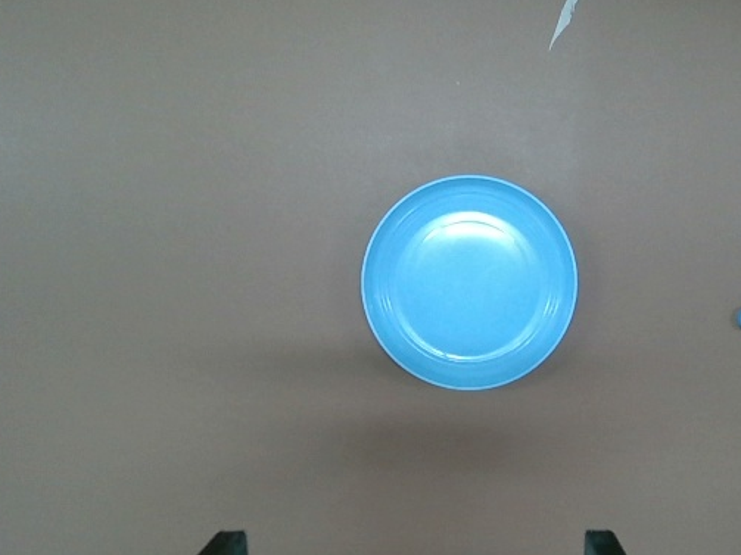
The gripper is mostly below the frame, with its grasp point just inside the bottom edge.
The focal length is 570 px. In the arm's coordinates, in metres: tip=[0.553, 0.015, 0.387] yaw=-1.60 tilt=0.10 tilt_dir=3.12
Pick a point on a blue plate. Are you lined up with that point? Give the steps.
Blue plate: pixel (470, 265)
Spot straight below the gripper: (442, 317)
Gap right in the image ≈ 0.027 m
Gap up in the image ≈ 0.048 m
Image right, in the arm's axes = (cos(yaw), sin(yaw)) = (cos(-1.60), sin(-1.60)) = (-0.029, -1.000)
Image up, in the arm's axes = (-sin(yaw), cos(yaw)) = (1.000, -0.029)
Move = gap right × image right + gap up × image up = 0.027 × (-0.029, -1.000) + 0.048 × (1.000, -0.029) = (0.047, -0.028) m
Target = tip + move = (0.553, 0.015) + (0.047, -0.028) = (0.600, -0.013) m
Distance to move = √(0.047² + (-0.028)²) = 0.055 m
Lined up (within 0.02 m)? 0.055 ≥ 0.02, so no
